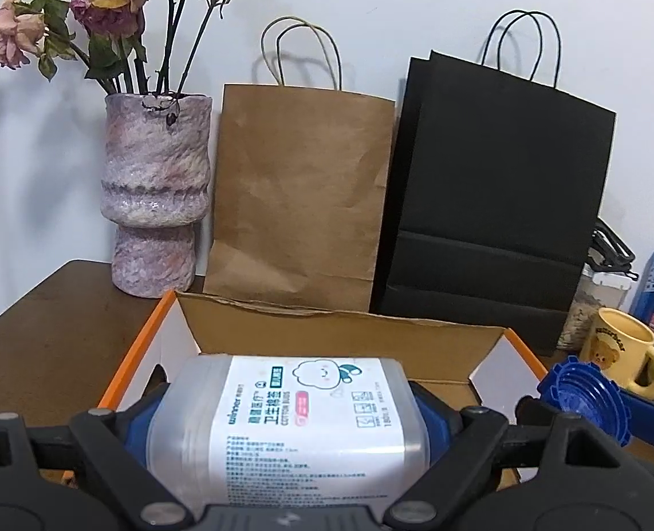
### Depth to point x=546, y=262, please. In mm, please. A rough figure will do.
Approximately 470 mm

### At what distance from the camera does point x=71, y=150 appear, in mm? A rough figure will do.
Approximately 522 mm

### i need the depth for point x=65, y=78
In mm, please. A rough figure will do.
Approximately 485 mm

